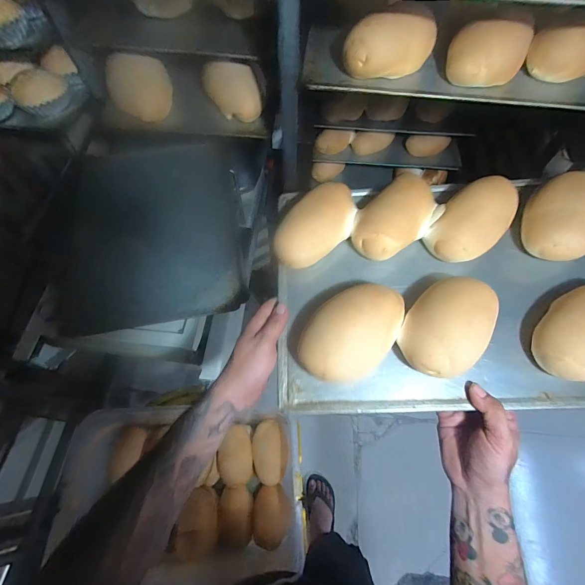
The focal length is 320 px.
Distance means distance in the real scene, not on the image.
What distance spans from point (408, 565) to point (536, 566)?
24.55 inches

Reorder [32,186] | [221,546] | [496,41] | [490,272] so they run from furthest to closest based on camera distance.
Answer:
[32,186] → [221,546] → [490,272] → [496,41]

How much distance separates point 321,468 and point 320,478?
0.04 metres

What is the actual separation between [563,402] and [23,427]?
141.1cm

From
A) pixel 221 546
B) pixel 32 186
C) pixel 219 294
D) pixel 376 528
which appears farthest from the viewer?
pixel 376 528

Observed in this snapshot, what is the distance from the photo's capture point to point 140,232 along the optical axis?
0.70m

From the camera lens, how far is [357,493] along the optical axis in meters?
1.28

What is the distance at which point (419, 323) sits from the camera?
0.36 m

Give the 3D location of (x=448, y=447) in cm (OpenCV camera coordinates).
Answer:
(19.0, 18.8, 38.7)

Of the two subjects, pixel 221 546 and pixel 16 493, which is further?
pixel 16 493

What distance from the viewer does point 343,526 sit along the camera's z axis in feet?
4.09

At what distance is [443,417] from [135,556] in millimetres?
372

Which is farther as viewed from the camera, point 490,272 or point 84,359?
point 84,359

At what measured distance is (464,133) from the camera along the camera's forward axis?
84.1cm

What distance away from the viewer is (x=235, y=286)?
61.5 centimetres

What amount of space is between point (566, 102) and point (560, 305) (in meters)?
0.30

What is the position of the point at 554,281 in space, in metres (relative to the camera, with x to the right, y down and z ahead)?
(0.377, -0.016, 0.458)

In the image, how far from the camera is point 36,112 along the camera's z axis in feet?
1.90

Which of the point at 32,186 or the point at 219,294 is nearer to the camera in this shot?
the point at 219,294

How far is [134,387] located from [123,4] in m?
1.37

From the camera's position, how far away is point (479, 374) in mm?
378

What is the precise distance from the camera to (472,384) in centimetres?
36.6

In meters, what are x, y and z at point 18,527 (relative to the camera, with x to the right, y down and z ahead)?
(-0.877, 0.752, 1.017)
